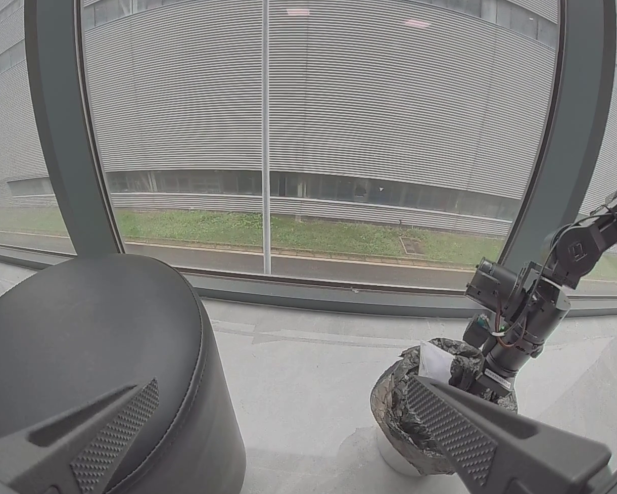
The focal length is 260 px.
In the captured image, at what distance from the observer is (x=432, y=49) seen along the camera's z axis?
0.540 m

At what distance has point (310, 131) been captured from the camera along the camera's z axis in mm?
665

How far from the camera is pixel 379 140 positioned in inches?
26.44

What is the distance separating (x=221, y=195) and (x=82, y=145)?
496mm

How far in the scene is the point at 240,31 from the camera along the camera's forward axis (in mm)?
531

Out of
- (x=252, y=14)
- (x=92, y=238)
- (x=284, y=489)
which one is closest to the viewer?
(x=284, y=489)

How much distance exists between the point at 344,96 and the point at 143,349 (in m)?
0.681

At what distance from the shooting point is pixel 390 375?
1.422 ft

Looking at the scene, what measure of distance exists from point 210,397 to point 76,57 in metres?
0.979

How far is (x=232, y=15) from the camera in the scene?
509 mm

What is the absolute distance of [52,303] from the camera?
0.652 feet

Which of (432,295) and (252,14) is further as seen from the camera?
(432,295)

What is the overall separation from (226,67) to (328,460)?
0.972 meters

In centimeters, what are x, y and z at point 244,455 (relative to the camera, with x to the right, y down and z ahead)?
(-11.4, 40.0, 40.6)

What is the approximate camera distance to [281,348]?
72.3cm

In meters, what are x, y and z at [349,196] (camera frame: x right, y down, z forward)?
(0.120, -0.146, 0.756)

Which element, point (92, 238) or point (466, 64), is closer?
point (466, 64)

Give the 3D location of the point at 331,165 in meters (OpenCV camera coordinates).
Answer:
(0.067, -0.227, 0.711)

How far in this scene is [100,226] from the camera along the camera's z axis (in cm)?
75.1

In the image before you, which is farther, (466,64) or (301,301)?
(301,301)

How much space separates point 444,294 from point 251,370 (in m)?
0.718

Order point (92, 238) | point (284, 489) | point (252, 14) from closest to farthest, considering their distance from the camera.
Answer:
point (284, 489), point (252, 14), point (92, 238)

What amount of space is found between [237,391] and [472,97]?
3.246 feet
